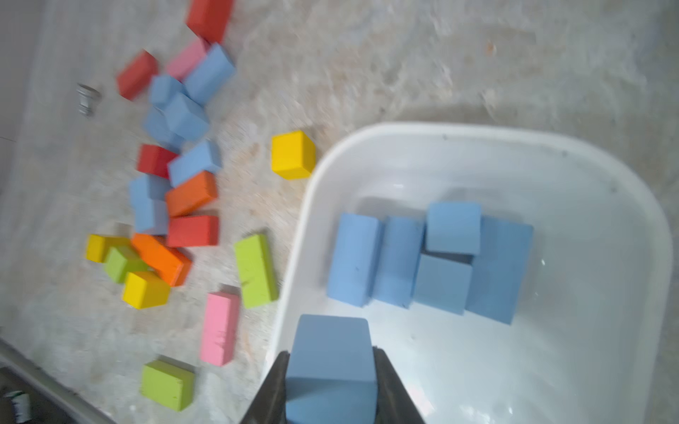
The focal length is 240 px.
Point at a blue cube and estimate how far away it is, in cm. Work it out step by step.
Position in the image: (330, 366)
Edge pixels: (286, 369), (375, 369)
Size in pixels = 375 - 286 = 89 px
Physical size ≈ 2.8 cm
Depth = focal length * physical size / size in pixels = 240 * 2.8 / 89 = 7.6 cm
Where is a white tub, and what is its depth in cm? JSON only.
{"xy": [551, 154], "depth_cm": 11.5}
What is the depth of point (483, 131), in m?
0.123
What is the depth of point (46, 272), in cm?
39.1
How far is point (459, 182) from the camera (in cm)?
17.5
